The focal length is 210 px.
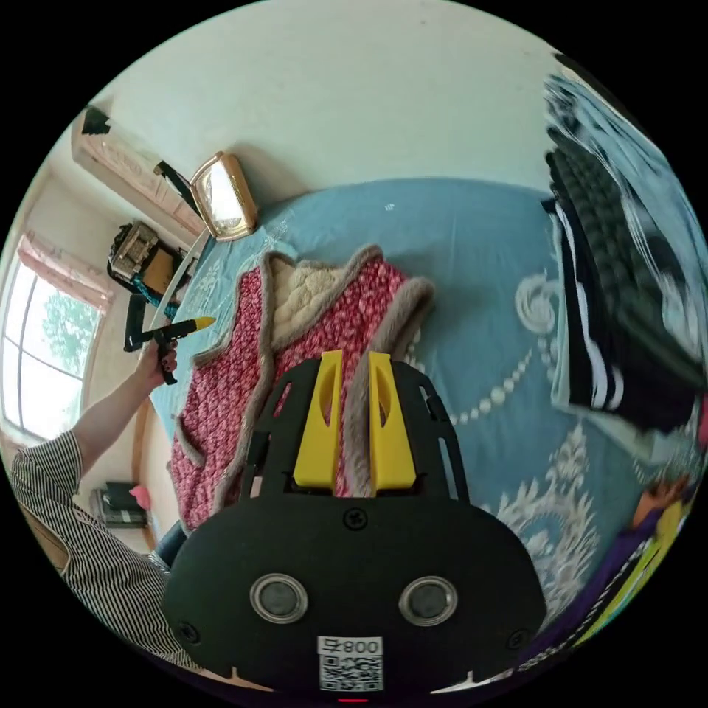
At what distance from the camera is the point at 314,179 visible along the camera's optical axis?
20.13 inches

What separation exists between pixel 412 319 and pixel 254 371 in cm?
30.4

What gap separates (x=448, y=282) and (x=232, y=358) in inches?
18.46

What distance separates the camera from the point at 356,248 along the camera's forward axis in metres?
0.405

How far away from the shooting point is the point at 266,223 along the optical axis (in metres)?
0.627

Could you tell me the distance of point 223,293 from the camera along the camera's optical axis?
608 millimetres

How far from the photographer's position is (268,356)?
36.2 centimetres

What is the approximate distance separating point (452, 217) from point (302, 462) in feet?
1.540

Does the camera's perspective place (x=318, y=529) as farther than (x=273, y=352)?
No

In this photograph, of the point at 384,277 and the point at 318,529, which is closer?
the point at 318,529

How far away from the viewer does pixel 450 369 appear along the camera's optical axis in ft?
0.894

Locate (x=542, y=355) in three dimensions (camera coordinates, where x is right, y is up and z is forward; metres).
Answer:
(0.262, 0.006, 0.222)

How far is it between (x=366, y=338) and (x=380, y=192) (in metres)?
0.423

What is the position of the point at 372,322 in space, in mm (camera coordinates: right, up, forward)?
(24, 56, 311)

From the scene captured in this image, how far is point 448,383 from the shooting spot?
0.269 m

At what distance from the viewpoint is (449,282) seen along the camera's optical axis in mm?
306

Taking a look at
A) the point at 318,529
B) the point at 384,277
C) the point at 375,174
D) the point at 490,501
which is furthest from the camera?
the point at 375,174

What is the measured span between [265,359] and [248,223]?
2.056 feet

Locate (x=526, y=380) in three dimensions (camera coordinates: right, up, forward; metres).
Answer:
(0.230, -0.028, 0.225)

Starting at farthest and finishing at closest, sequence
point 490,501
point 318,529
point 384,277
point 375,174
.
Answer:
point 375,174, point 384,277, point 490,501, point 318,529

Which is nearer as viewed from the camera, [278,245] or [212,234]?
[278,245]

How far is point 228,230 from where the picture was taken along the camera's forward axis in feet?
2.358

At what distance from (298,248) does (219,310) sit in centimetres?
34.0
